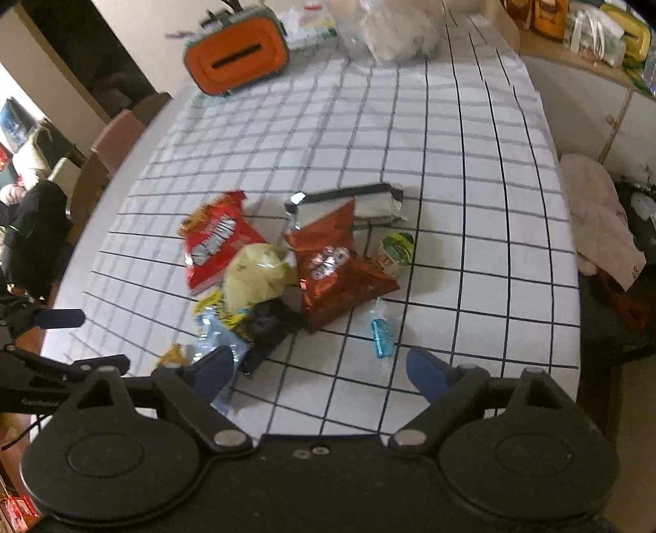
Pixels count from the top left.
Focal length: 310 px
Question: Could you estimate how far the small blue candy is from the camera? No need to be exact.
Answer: Roughly 25cm.

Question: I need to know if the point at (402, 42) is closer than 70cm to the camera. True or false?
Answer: True.

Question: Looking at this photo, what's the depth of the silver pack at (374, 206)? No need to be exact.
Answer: Roughly 29cm.

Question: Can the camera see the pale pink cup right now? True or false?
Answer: False.

